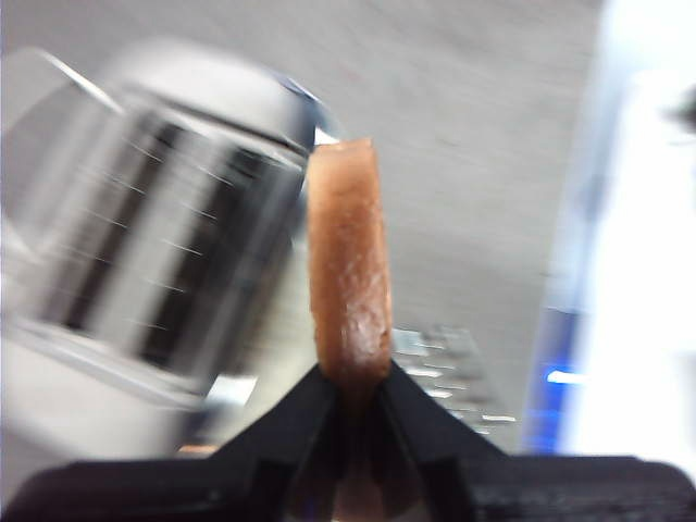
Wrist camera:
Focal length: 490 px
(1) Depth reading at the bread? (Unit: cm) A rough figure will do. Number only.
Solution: 10
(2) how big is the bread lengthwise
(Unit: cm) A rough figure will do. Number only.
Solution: 6
